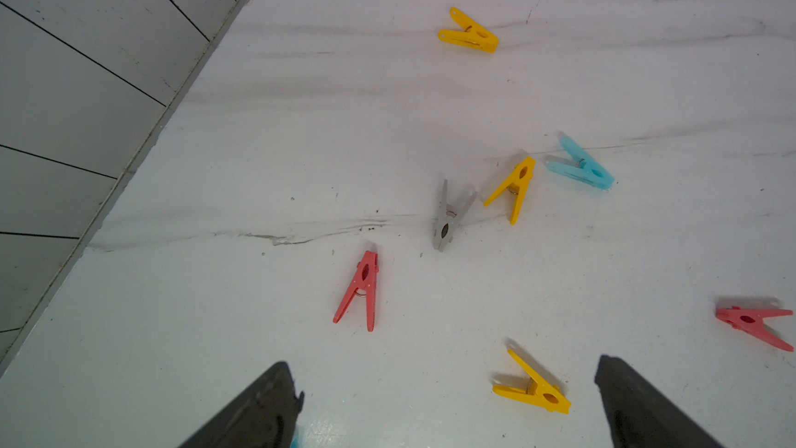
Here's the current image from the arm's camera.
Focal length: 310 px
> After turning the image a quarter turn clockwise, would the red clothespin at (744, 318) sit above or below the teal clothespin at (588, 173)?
below
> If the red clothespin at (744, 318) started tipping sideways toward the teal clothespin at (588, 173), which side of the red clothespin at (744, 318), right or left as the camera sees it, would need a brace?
left
